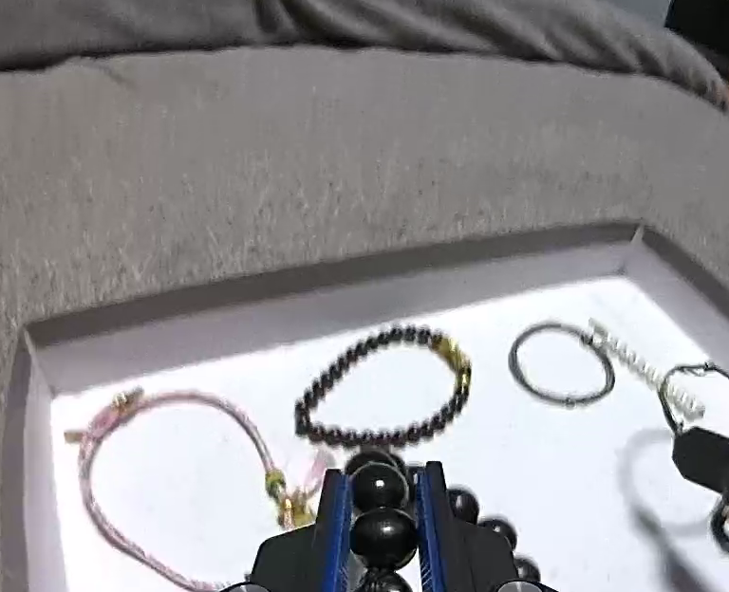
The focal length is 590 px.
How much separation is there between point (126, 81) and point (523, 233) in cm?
38.9

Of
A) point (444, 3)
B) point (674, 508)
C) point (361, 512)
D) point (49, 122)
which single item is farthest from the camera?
point (444, 3)

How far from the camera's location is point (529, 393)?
8.76 inches

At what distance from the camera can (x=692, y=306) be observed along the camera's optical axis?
0.259 m

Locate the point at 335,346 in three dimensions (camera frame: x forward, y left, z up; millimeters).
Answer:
(232, 12, -20)

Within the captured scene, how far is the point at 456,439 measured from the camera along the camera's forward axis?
202 mm

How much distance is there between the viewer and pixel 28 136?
0.367 meters

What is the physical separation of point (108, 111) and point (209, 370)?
0.972 feet

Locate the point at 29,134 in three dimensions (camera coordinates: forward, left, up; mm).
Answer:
(368, 245, 123)

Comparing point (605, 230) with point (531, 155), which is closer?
point (605, 230)

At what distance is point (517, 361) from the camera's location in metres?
0.235

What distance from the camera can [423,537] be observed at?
9.0cm

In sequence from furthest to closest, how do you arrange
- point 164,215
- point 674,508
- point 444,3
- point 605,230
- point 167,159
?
point 444,3, point 167,159, point 164,215, point 605,230, point 674,508

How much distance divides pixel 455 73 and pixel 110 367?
19.25 inches

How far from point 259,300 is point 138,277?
0.254ft

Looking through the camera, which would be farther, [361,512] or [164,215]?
[164,215]

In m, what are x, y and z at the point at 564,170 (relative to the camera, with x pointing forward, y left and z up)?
(0.414, -0.148, 0.096)

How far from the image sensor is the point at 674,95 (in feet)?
2.312

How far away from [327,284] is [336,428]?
0.057 m

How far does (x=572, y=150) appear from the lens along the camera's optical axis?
0.450 m

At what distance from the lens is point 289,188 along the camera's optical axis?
0.332 metres

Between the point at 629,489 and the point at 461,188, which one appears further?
the point at 461,188

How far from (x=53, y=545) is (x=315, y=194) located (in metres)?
0.237
